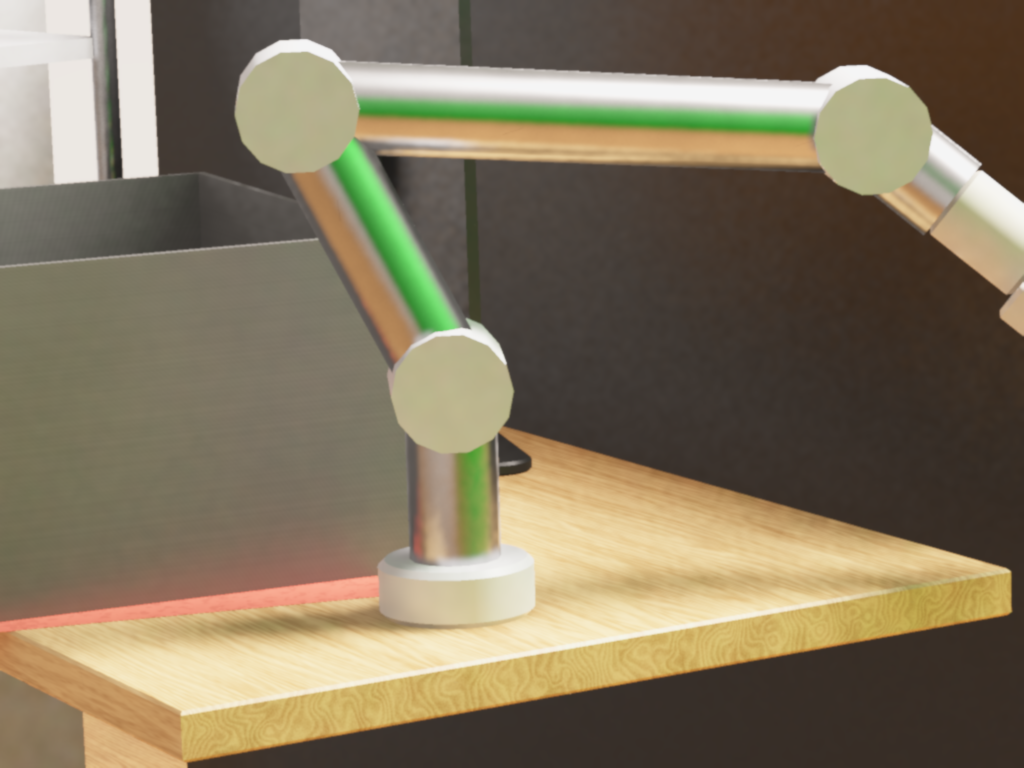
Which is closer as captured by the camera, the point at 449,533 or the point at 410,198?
the point at 449,533

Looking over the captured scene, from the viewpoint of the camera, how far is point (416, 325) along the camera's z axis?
2300mm

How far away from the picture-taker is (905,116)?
2.351 metres

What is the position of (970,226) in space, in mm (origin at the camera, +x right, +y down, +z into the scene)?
(281, -97, 2361)

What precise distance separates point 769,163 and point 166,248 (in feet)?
1.958

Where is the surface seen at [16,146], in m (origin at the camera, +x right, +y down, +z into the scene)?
(-0.474, -0.227, 3.677)

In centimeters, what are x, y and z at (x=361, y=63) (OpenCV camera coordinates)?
(-9.0, -19.2, 230.0)

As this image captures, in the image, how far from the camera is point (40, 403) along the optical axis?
2362 mm

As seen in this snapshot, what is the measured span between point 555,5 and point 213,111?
25.74 inches

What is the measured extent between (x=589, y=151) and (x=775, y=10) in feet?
1.718

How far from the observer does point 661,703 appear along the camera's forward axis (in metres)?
3.066

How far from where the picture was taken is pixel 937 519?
2.711 metres

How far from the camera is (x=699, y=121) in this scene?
91.92 inches

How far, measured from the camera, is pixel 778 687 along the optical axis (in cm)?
291.5

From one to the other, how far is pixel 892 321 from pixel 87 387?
64.3cm

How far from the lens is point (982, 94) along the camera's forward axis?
261.0 centimetres

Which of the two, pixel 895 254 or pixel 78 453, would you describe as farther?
pixel 895 254

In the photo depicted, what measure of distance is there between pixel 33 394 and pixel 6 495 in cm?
6.4

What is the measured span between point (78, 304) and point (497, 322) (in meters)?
0.900

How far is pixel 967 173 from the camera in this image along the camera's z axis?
7.753ft
